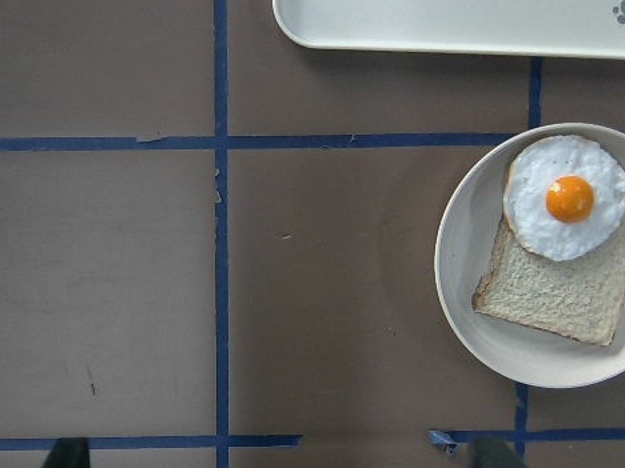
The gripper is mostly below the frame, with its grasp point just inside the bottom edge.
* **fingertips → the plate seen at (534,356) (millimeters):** 391
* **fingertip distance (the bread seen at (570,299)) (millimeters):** 395
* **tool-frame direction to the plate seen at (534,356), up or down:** down
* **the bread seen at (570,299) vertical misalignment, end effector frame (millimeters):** down 28
